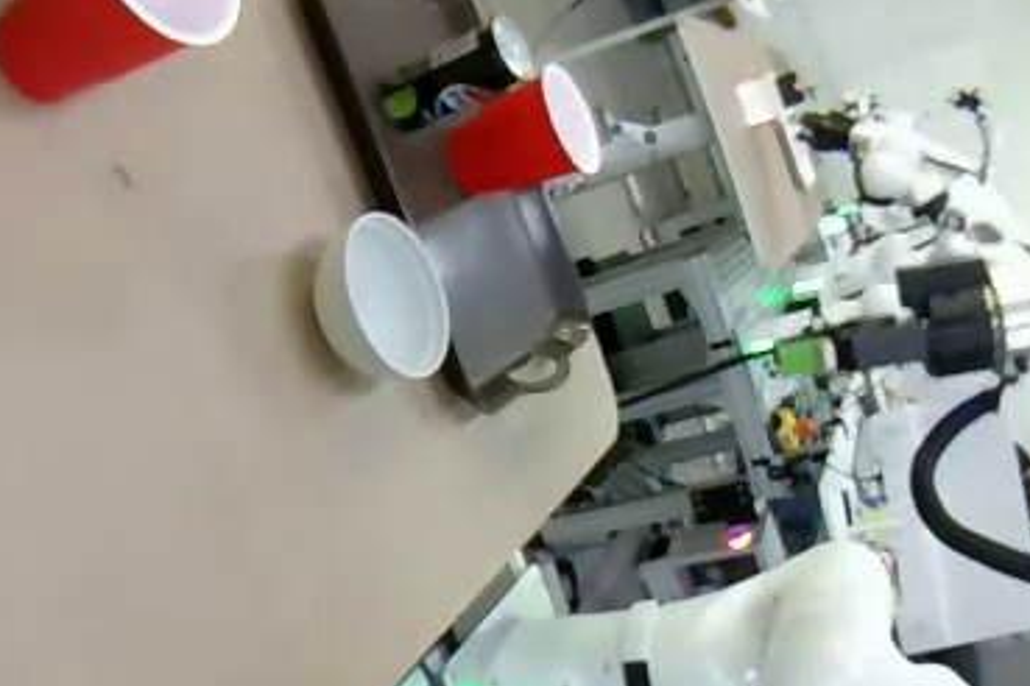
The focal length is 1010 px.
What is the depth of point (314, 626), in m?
0.670
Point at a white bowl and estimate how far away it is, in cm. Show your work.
Location: (378, 294)
Edge pixels: (382, 213), (382, 375)
Size in pixels = 375 - 213 = 162 px
Actual size ~ 11.6 cm
Depth = focal length * actual size / size in pixels = 1010 * 11.6 / 162 = 72.3 cm
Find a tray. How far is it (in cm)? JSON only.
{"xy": [378, 6], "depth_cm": 80.1}
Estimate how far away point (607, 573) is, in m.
3.223
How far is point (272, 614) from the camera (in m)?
0.643
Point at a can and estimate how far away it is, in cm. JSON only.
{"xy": [484, 62], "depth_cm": 76.2}
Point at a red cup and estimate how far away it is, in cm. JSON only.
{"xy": [110, 20], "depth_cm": 44.4}
